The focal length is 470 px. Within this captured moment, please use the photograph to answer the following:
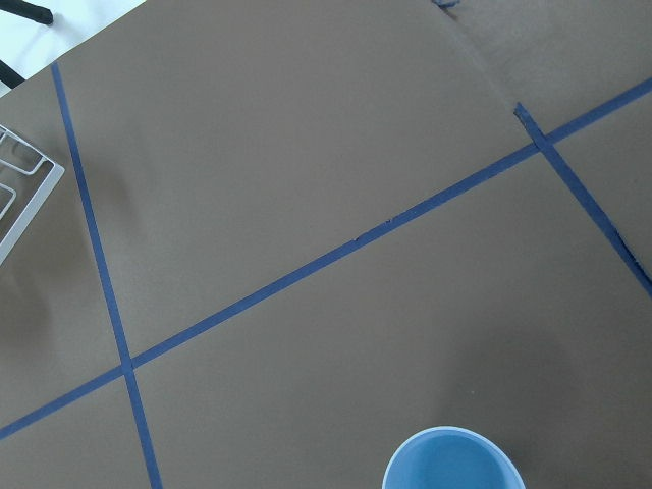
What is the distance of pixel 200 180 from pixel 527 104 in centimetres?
30.0

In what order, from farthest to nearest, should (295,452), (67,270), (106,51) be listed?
(106,51) → (67,270) → (295,452)

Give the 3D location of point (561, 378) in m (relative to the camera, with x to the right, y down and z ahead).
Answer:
(0.161, 0.090, 0.323)

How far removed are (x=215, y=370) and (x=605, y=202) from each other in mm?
332

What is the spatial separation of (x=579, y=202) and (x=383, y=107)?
18.0 cm

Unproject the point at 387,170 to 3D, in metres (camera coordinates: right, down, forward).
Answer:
(0.052, -0.066, 0.405)

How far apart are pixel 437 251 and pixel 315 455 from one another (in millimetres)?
182

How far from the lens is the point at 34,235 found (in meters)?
0.504

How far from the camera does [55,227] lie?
499mm

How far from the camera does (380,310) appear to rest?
1.225 feet

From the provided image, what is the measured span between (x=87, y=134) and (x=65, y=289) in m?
0.175

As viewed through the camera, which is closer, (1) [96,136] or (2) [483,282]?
(2) [483,282]

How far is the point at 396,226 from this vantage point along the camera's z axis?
0.389 meters

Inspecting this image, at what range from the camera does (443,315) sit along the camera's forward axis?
1.174 ft

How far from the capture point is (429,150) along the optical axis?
0.399m

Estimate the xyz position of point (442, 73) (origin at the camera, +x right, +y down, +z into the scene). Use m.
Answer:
(0.102, -0.152, 0.416)

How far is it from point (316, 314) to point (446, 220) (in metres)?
0.129

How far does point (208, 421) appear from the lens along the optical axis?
390 mm

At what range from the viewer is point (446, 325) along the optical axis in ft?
1.166

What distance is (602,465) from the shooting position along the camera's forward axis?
11.90 inches

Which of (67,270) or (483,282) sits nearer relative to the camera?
(483,282)

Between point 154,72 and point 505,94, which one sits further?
point 154,72

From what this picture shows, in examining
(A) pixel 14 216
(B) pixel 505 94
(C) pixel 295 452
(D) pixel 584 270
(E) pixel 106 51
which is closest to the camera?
(D) pixel 584 270
